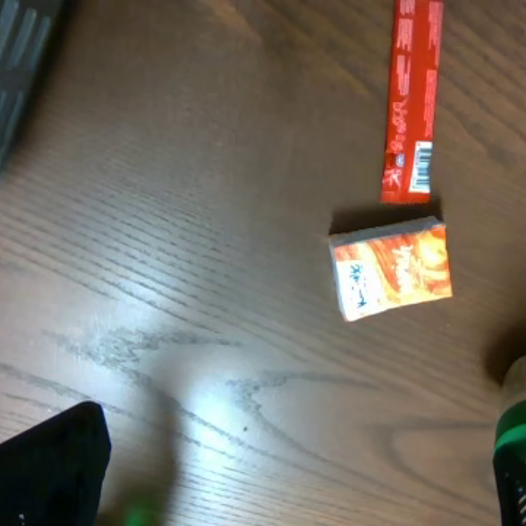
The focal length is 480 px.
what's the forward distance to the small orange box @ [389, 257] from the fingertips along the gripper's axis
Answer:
195 millimeters
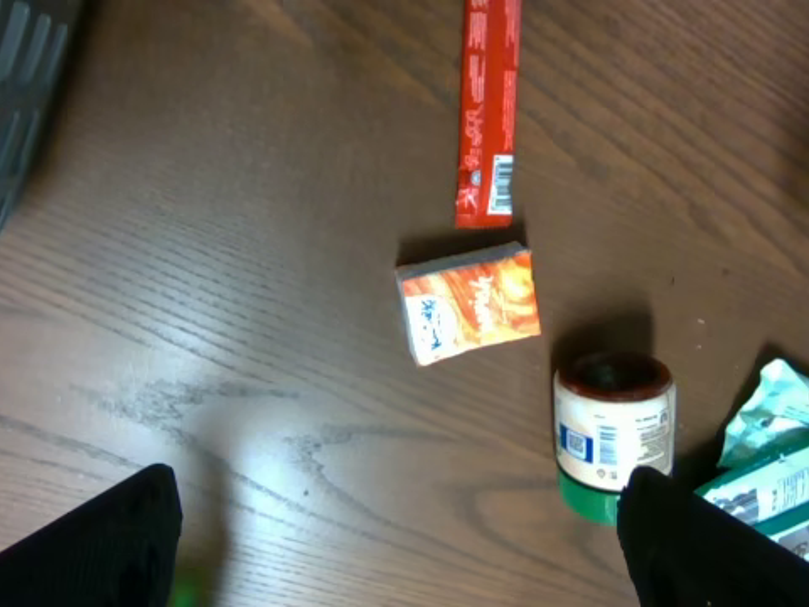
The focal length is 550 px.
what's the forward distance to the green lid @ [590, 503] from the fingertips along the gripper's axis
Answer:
166 millimeters
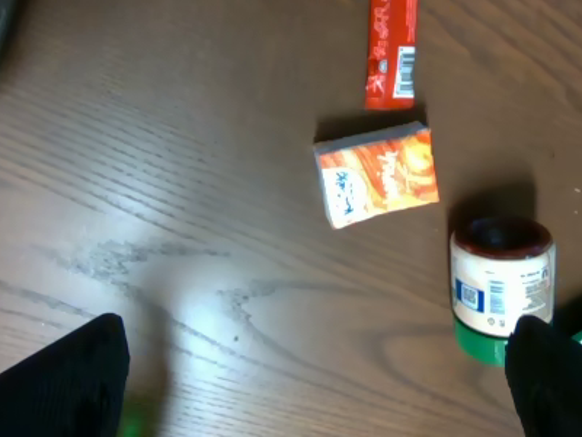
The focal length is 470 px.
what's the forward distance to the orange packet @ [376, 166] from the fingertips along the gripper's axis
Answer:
195 millimeters
